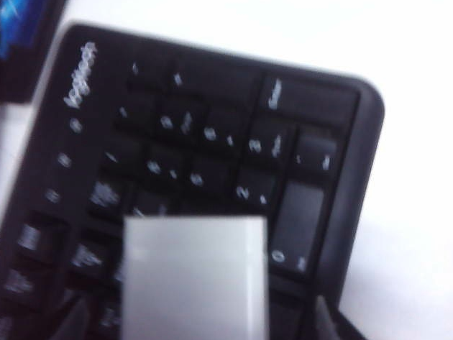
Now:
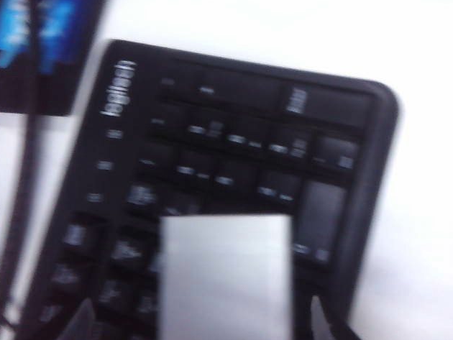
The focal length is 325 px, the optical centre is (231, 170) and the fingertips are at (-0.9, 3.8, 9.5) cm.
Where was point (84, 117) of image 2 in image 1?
[40, 108]
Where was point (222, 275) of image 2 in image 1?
[190, 284]
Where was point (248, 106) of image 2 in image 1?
[224, 100]
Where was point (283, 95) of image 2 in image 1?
[261, 89]
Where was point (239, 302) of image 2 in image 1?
[208, 316]
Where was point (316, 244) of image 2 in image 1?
[295, 252]
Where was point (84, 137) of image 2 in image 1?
[40, 129]
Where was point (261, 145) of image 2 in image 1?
[237, 142]
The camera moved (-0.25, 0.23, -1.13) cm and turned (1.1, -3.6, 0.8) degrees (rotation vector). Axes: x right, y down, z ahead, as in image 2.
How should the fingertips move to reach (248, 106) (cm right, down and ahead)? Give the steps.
Match in image 1: (224, 100)
Lens distortion: small
With the camera's turn undone = (224, 100) rotated by (-1.1, 3.6, -0.8) degrees = (243, 106)
Disparity in x = 243 - 248 = -5 px, too small to triangulate
Estimated depth ≈ 14.4 cm
Right of the camera = (x - centre x) · depth / focal length = (248 - 231) · 14.4 / 325 = 0.8 cm
Down from the camera = (y - centre y) · depth / focal length = (106 - 170) · 14.4 / 325 = -2.8 cm
From the fingertips = (right, down, depth) - fingertips = (0.8, -2.8, 14.4) - (-0.9, 3.8, 9.5) = (1.7, -6.6, 4.9) cm
Would the fingertips close on that exact spot? no
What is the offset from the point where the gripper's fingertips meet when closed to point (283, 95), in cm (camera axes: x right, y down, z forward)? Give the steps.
Match in image 1: (261, 89)
Lens distortion: small
With the camera's turn undone = (261, 89) rotated by (-1.1, 3.6, -0.8) degrees = (280, 94)
Disparity in x = 280 - 283 = -3 px, too small to triangulate
Estimated depth ≈ 14.1 cm
Right of the camera = (x - centre x) · depth / focal length = (283 - 231) · 14.1 / 325 = 2.3 cm
Down from the camera = (y - centre y) · depth / focal length = (95 - 170) · 14.1 / 325 = -3.3 cm
From the fingertips = (right, down, depth) - fingertips = (2.3, -3.3, 14.1) - (-0.9, 3.8, 9.5) = (3.2, -7.1, 4.6) cm
Would the fingertips close on that exact spot? no
